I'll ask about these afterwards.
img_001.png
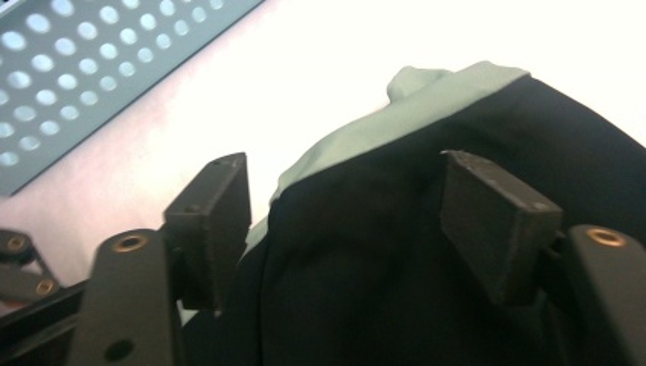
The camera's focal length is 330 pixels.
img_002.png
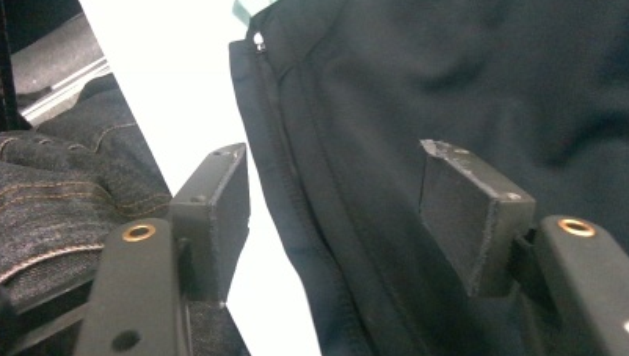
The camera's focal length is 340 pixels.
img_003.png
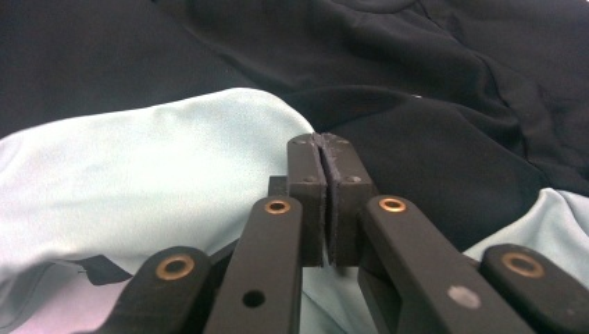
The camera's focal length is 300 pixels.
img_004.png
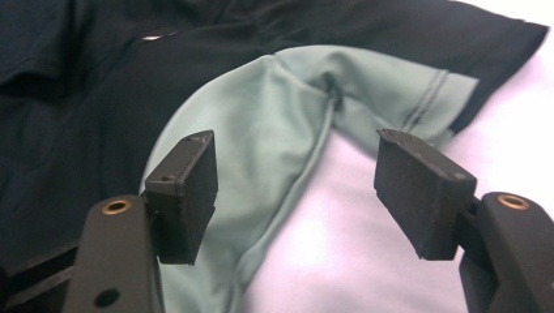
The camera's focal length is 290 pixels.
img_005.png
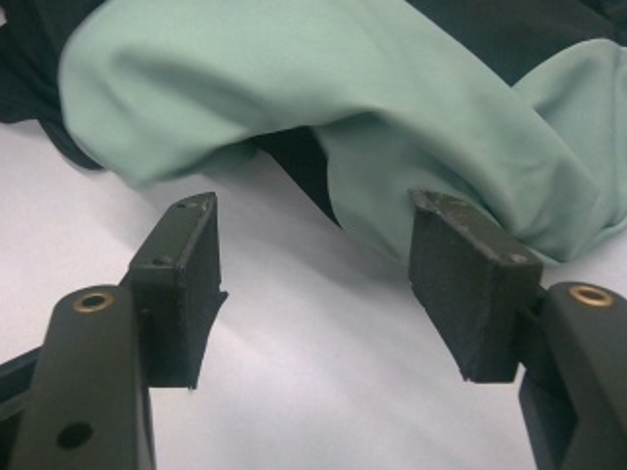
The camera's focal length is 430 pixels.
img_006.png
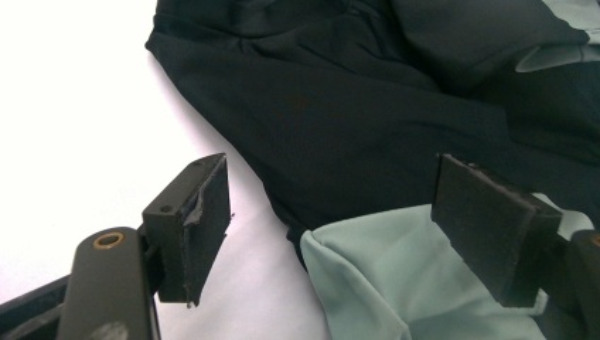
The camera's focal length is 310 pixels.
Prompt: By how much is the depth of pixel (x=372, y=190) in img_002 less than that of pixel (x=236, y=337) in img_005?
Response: 1 inch.

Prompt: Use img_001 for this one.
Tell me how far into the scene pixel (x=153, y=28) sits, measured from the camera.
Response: Approx. 8 inches.

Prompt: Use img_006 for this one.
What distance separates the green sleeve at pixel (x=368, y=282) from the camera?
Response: Approx. 4 inches.

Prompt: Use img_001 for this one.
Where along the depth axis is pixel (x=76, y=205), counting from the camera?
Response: Approx. 8 inches.

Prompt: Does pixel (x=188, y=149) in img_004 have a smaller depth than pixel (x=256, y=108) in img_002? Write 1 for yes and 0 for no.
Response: 1

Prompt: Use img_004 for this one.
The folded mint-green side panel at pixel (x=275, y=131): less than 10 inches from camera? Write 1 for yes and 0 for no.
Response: 1

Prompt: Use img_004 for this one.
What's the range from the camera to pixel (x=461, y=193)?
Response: Approx. 3 inches.

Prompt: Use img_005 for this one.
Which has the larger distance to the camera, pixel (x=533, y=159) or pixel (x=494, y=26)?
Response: Pixel (x=494, y=26).

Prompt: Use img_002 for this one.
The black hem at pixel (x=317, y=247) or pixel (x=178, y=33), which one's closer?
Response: The black hem at pixel (x=317, y=247).

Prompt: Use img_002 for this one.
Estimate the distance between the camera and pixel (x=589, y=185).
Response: Approx. 5 inches.

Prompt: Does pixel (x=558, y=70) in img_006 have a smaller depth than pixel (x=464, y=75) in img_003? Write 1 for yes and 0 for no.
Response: 0

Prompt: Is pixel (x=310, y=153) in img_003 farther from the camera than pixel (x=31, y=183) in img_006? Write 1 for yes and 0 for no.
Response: 0

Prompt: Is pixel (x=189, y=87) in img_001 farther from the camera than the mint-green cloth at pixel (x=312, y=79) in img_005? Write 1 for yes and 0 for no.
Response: 1

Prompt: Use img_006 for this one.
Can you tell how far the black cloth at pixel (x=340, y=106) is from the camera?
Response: Approx. 6 inches.

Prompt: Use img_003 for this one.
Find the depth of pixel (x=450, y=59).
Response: Approx. 6 inches.

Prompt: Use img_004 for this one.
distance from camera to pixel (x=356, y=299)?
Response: Approx. 4 inches.

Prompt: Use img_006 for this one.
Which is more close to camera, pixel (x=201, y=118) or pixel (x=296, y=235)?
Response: Pixel (x=296, y=235).

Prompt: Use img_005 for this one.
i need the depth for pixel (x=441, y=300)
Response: Approx. 4 inches.

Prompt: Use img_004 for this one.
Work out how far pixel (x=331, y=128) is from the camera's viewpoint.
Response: Approx. 6 inches.

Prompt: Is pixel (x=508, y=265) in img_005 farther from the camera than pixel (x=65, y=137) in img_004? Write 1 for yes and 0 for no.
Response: 0

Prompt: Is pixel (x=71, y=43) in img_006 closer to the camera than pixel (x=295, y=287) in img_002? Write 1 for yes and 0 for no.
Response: 0

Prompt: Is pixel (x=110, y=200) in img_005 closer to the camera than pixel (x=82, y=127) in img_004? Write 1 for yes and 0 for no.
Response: 0

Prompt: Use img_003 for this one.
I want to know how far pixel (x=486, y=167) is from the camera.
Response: Approx. 4 inches.

